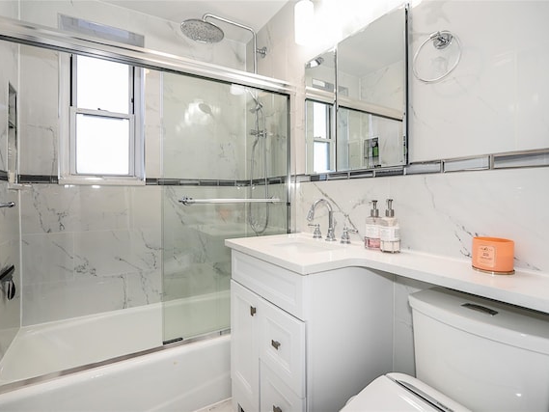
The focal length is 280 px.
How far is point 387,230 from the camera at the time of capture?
117 centimetres

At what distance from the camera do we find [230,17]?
220cm

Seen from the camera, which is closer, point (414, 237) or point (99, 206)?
point (414, 237)

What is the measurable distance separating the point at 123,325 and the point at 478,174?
2261 millimetres

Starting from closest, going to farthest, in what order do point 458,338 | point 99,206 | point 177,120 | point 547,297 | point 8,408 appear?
point 547,297 < point 458,338 < point 8,408 < point 177,120 < point 99,206

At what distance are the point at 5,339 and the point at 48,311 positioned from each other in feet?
1.37

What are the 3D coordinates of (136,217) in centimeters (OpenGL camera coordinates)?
(-107, -9, -219)

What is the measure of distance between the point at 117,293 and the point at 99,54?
5.30 ft

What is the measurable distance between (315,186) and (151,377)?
133cm

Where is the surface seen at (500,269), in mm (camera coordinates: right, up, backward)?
(666, -188, -834)

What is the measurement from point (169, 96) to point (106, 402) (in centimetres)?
162

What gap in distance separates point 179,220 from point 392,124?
1272mm

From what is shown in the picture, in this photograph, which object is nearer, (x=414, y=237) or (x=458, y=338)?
(x=458, y=338)

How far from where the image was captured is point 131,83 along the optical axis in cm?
229

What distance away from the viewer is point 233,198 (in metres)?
1.88

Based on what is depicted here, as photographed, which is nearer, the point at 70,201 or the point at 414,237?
the point at 414,237

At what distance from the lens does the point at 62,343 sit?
1772 millimetres

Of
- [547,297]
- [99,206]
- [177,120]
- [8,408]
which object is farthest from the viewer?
[99,206]

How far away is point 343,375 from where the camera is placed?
106cm

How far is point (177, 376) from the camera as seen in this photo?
1.45 metres

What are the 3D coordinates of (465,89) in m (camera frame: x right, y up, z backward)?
(0.68, 0.42, -1.01)

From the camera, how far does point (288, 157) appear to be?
6.36ft

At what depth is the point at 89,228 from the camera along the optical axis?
205 cm
